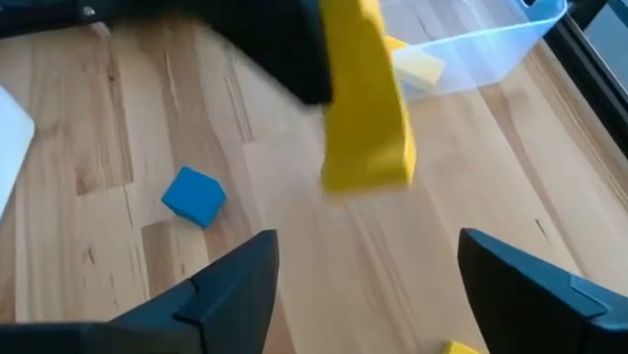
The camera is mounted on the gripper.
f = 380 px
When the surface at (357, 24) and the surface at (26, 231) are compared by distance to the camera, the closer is the surface at (357, 24).
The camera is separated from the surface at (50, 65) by 35.3 cm.
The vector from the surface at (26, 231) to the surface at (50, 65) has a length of 15.8 cm.
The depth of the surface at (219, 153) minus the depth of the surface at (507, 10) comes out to -6.1 cm.
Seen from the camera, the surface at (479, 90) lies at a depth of 34.4 cm.
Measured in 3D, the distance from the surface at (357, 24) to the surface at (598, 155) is 30.5 cm.
